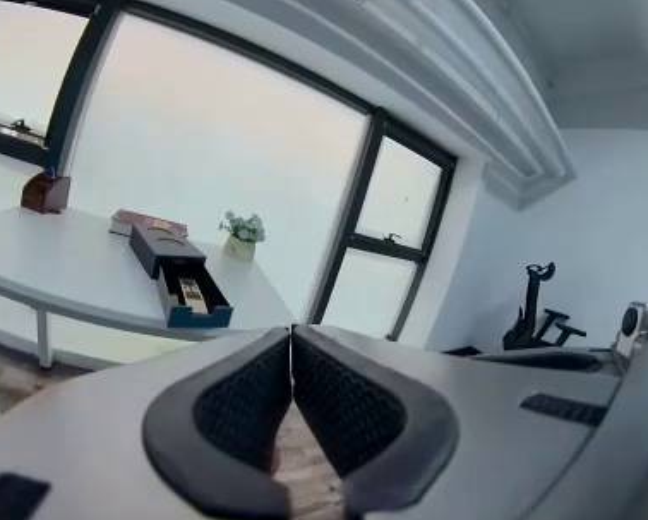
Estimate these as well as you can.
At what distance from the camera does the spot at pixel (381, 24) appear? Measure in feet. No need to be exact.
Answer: 3 ft
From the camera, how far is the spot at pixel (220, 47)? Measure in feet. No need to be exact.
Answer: 3 ft
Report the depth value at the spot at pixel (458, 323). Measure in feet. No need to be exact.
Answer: 8 ft
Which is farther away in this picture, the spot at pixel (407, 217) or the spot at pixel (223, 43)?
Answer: The spot at pixel (407, 217)
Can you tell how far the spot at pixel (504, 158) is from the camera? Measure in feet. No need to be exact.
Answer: 6 ft
